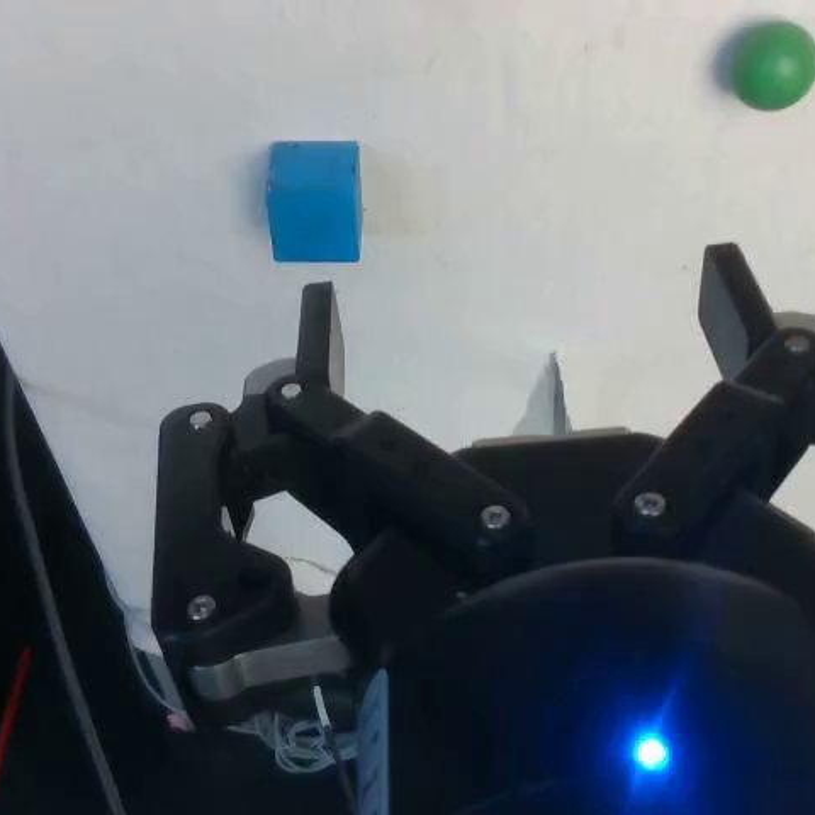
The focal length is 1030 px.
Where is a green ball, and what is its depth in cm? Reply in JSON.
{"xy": [771, 65], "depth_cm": 51.9}
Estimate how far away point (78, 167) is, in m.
0.610
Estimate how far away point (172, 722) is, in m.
1.106
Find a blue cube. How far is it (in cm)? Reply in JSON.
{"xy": [313, 201], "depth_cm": 55.7}
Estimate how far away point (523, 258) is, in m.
0.648
